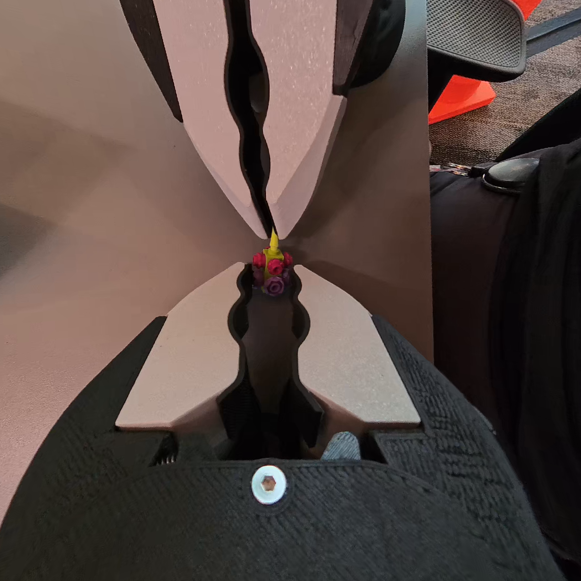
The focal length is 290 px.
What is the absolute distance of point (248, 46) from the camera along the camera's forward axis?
9.8 cm

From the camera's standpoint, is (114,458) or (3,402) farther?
(3,402)

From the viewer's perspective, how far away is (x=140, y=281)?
136mm

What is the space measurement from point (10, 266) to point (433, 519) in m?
0.183

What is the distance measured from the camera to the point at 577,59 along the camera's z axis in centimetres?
122.3

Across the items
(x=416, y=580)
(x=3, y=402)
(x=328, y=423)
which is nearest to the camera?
(x=416, y=580)

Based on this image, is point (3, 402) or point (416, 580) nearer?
point (416, 580)

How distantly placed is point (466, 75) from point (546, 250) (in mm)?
258

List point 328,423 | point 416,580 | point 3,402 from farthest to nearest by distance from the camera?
point 3,402 > point 328,423 > point 416,580

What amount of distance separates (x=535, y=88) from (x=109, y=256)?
64.35 inches

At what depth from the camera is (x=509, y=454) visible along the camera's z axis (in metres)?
0.159

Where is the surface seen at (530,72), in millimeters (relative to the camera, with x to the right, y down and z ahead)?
(919, -850, 1176)

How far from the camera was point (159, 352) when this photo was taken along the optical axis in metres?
0.078

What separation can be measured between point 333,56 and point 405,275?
0.107 meters

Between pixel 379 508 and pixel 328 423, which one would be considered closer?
pixel 379 508

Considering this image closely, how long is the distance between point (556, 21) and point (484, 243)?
70.32 inches

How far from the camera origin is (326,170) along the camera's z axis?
0.163 m

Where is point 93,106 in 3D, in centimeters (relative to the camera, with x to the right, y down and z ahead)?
(-10.9, -10.2, 14.9)

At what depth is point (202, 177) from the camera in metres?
0.151

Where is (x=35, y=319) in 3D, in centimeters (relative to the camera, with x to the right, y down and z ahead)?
(-12.0, 1.3, 12.6)

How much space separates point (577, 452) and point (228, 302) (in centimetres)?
16.3

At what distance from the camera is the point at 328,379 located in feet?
0.241

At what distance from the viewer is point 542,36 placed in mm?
1212
